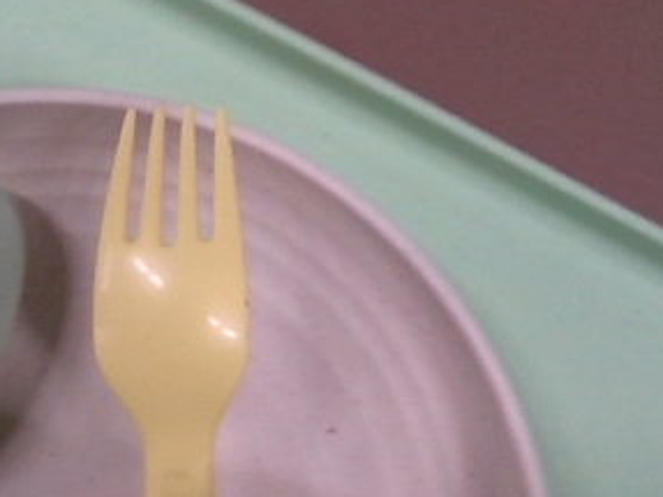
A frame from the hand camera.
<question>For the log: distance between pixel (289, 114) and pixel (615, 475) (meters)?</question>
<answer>about 0.110 meters</answer>
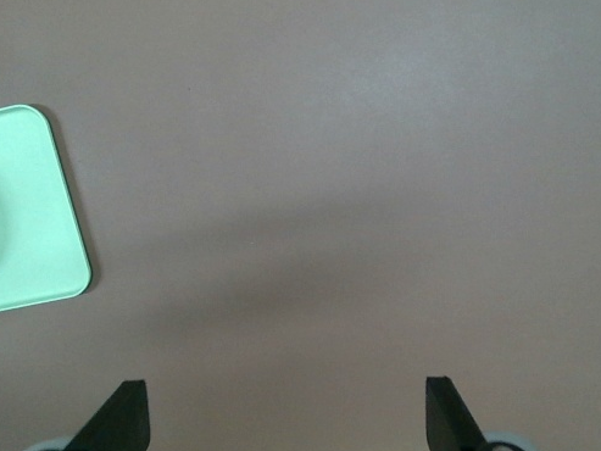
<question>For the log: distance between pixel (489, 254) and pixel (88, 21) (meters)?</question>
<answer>about 0.600 meters</answer>
